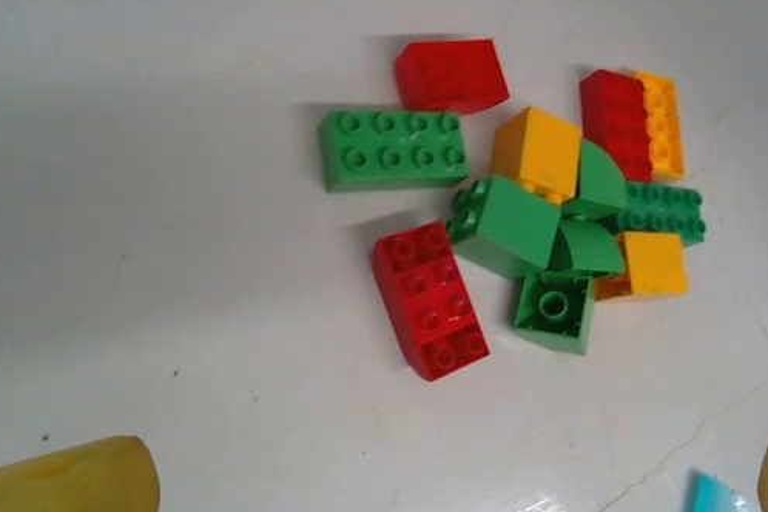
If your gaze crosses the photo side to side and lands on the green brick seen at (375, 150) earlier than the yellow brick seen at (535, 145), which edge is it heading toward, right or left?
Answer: right
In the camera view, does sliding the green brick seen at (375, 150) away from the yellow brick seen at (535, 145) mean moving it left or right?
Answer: left
